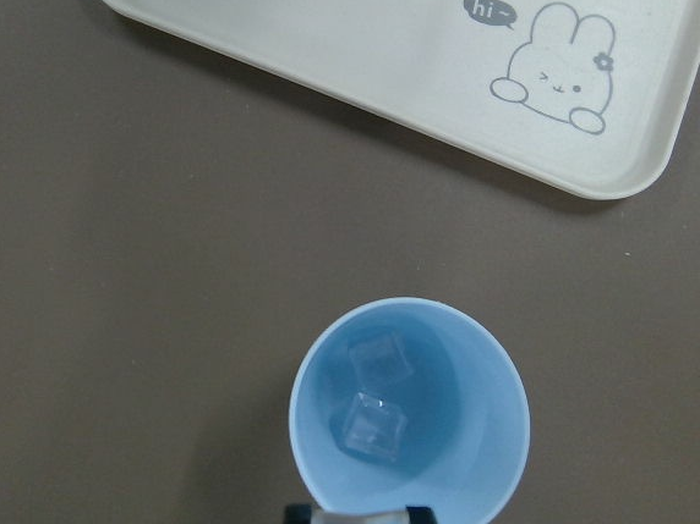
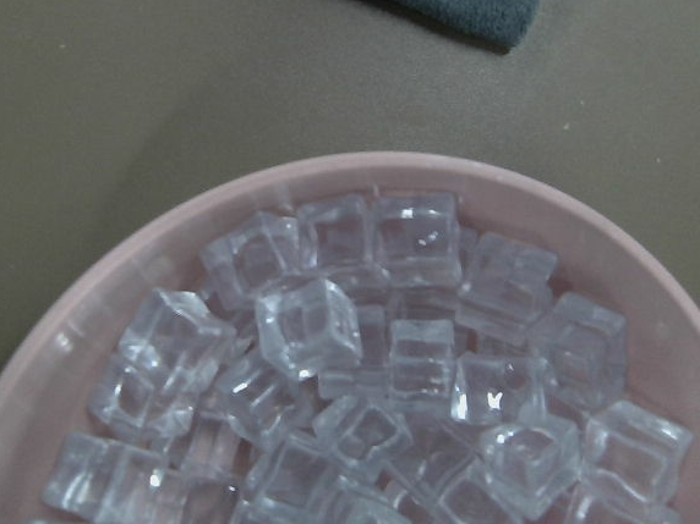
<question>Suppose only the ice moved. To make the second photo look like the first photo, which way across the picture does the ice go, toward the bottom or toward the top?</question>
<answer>Toward the bottom.</answer>
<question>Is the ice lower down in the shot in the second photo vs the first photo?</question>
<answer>No.</answer>
